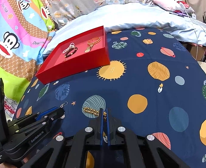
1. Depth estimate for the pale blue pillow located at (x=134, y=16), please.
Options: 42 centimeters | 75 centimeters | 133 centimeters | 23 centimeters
42 centimeters
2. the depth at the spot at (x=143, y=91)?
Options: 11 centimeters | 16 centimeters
16 centimeters
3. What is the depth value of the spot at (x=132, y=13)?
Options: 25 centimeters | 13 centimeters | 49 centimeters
49 centimeters
